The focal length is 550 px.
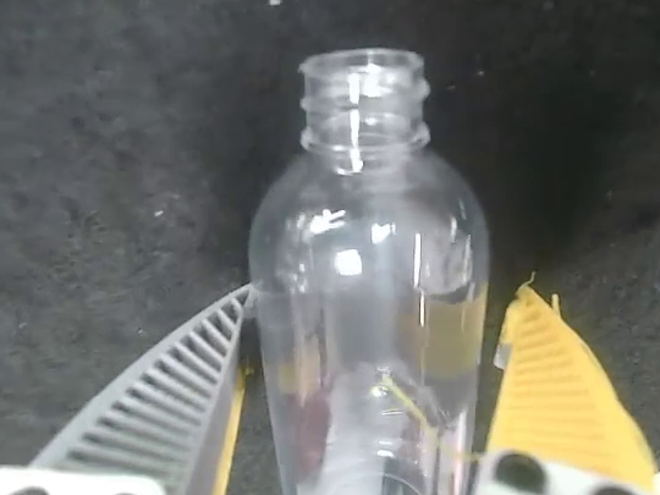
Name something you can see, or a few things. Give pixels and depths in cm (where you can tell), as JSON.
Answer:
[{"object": "clear uncapped bottle", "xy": [369, 291]}, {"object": "black bench", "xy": [83, 120], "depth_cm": 11.0}]

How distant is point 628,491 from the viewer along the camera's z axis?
0.075m

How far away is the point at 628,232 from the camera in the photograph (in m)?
0.124

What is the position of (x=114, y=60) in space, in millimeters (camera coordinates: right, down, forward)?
(-41, -36, 105)

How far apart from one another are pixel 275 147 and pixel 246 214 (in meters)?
0.017

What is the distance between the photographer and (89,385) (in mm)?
142

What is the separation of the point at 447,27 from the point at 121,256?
0.276 ft

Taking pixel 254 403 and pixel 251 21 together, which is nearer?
pixel 251 21

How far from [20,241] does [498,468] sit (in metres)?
0.107

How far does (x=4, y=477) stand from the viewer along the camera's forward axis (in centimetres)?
7.4

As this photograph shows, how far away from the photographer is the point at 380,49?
0.336 feet

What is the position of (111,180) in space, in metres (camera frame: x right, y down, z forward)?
(-0.046, -0.014, 0.116)

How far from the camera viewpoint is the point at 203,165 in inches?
4.53

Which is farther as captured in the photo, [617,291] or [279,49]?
[617,291]

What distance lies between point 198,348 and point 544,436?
6.2cm

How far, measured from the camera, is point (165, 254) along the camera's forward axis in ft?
0.410

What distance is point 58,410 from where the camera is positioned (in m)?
0.146

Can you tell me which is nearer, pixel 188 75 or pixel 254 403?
pixel 188 75
